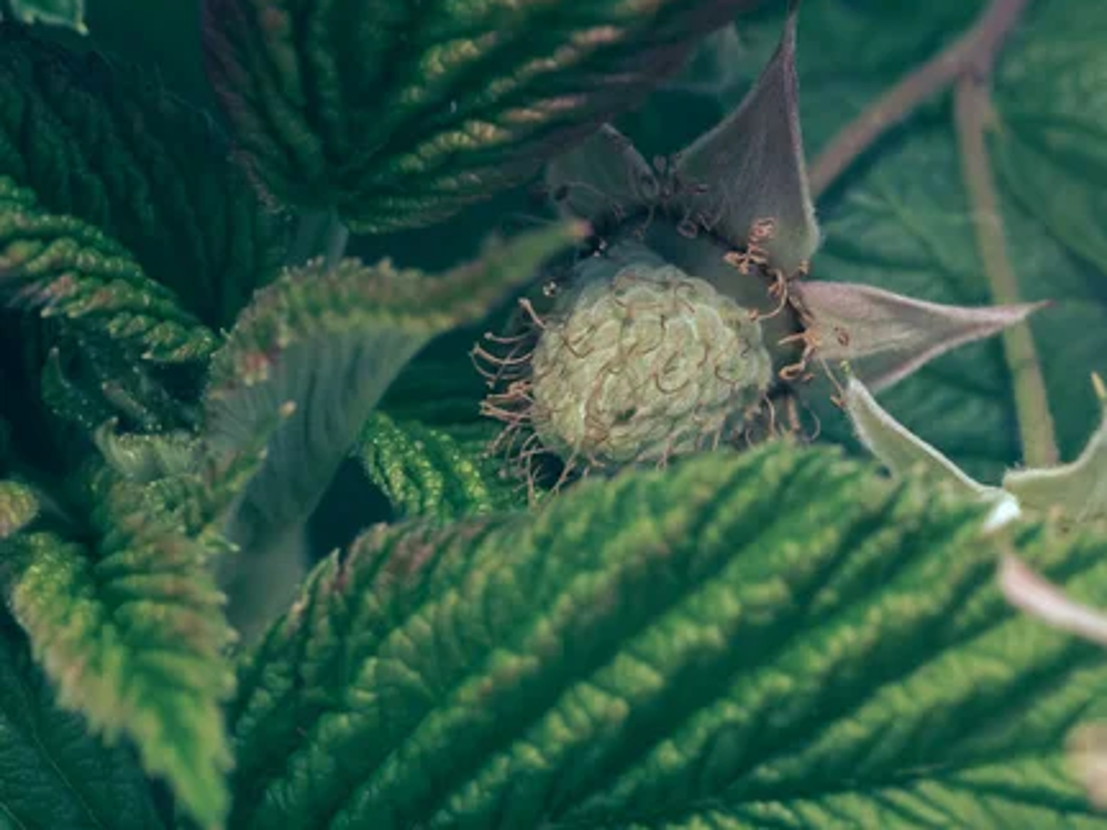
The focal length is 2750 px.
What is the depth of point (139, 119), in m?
0.131
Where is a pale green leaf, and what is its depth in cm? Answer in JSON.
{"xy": [329, 377], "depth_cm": 12.3}
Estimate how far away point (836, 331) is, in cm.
13.7
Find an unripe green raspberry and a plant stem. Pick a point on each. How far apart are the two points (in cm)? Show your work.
Unripe green raspberry: pixel (644, 362), depth: about 13.1 cm
Plant stem: pixel (1003, 267), depth: about 15.3 cm
Difference across the image: about 2.0 cm
Depth difference = 15.3 - 13.1 = 2.2 cm
Total distance = sqrt(difference across the image^2 + depth difference^2) = sqrt(2.0^2 + 2.2^2) = 3.0 cm
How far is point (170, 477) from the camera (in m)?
0.126
